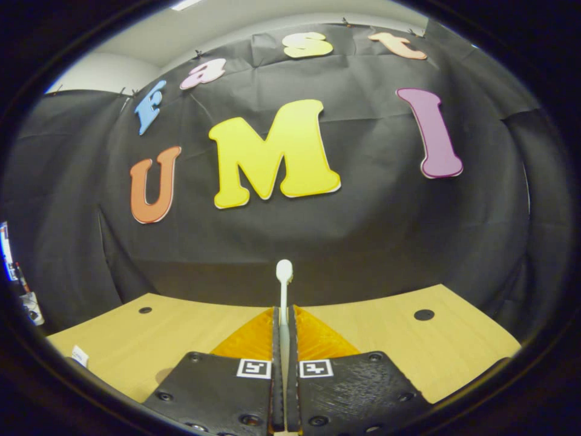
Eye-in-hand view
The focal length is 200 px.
**Question:** Which of these is closer to the viewer: the wooden desktop at <382, 332> or the spot at pixel <223, 112>?
**Answer:** the wooden desktop at <382, 332>

**Question:** How far off is the spot at pixel <386, 205> from whoever took this picture?
**Answer:** 42.8 cm

**Question:** What is the true 3D distance from the spot at pixel <206, 241> to the spot at pixel <132, 191>?
**Answer:** 46.3 cm

**Question:** Determine whether the spot at pixel <243, 242> is located at a distance greater than 40 cm from the camera. Reply YES or NO.
**Answer:** YES

**Question:** From the camera, how far is the spot at pixel <132, 191>?
**Answer:** 60.2 cm

**Question:** Depth of the spot at pixel <175, 215> from the viewer?
**Answer:** 55.0 cm

